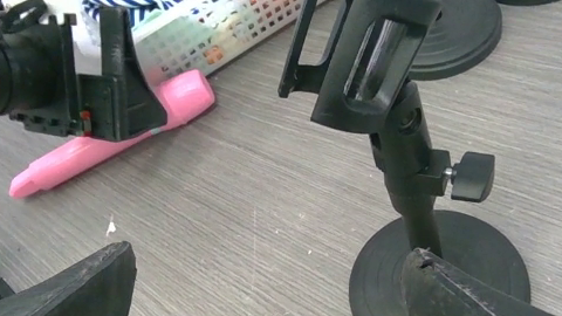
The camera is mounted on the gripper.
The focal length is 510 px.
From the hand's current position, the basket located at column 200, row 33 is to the left.
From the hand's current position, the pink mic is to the left.
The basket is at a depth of 467mm.
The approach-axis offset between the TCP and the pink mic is 299mm.
